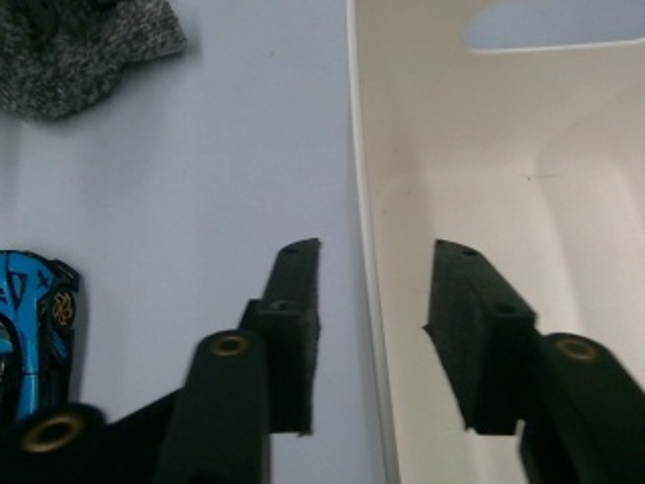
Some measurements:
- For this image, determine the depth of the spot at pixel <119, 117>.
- I'd estimate 26.3 centimeters.
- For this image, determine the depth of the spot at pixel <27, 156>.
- I'd estimate 25.7 centimeters.
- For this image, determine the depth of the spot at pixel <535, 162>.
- I'd estimate 25.1 centimeters.
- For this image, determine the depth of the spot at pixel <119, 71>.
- I'd estimate 26.4 centimeters.
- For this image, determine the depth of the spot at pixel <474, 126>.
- I'd estimate 23.6 centimeters.
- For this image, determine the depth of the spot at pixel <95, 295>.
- I'd estimate 23.4 centimeters.
